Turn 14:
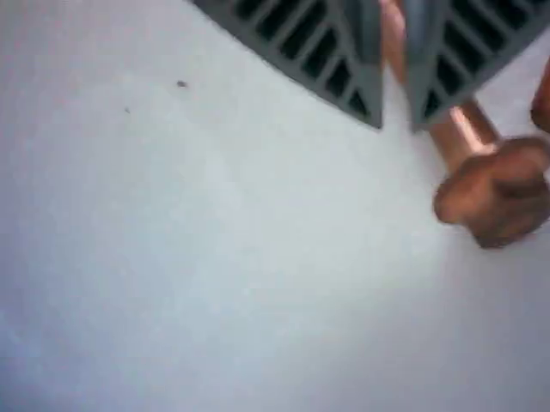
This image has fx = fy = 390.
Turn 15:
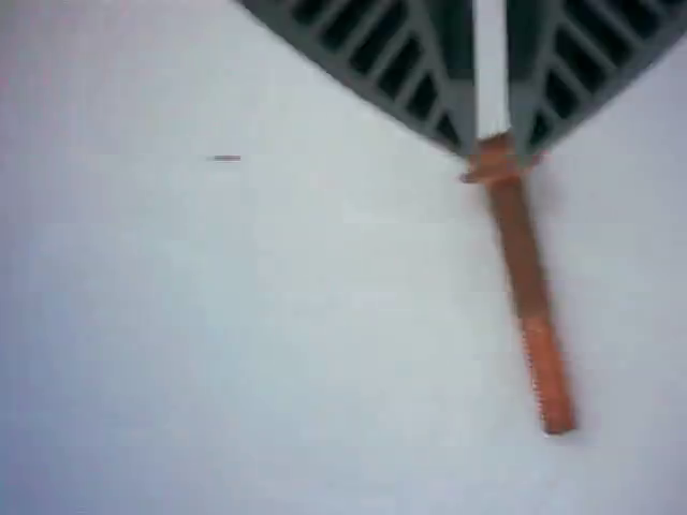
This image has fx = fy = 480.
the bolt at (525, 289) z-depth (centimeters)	26.1
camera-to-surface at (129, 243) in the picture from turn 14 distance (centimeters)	16.9
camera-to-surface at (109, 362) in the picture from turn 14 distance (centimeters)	18.4
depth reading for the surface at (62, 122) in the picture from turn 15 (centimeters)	26.7
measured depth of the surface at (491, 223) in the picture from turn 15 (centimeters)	27.3
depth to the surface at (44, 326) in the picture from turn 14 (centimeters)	17.5
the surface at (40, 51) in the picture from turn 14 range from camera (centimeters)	14.3
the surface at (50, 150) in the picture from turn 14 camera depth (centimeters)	15.4
